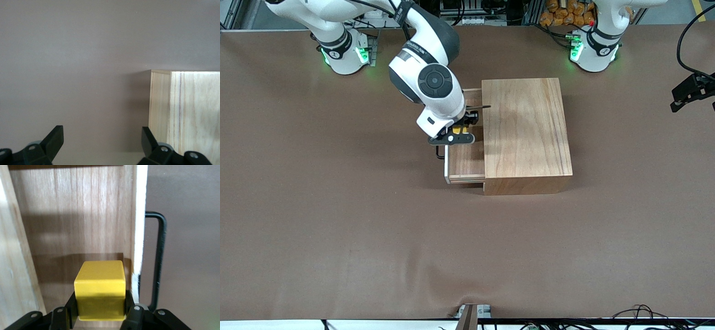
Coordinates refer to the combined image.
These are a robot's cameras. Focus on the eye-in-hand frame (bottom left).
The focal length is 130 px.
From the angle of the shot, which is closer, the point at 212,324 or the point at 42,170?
the point at 42,170

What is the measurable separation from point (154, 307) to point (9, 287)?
25.2cm

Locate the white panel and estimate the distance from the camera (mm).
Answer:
[140,220], 157 mm

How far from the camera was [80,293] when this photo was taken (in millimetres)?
131

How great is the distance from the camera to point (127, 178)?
0.486 ft

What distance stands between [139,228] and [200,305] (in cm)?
36.8

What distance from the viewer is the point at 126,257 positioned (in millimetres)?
173

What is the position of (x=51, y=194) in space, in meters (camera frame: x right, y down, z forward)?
(-0.077, -0.069, 0.172)

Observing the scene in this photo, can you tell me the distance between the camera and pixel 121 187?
0.496ft

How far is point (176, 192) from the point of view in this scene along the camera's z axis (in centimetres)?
28.6

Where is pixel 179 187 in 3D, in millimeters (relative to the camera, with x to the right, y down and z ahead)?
(148, -130, 282)

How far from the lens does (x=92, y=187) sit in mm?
155

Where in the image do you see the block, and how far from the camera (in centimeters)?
[100,289], 12.7 centimeters

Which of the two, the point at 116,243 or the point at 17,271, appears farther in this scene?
the point at 17,271

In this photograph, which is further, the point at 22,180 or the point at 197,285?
the point at 197,285

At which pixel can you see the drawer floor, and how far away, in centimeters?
(76, 220), 18.1 centimeters

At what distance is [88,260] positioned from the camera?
19.2 centimetres

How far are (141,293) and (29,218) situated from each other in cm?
33.1

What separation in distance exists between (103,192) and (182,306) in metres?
0.40

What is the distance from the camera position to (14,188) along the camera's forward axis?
168 millimetres
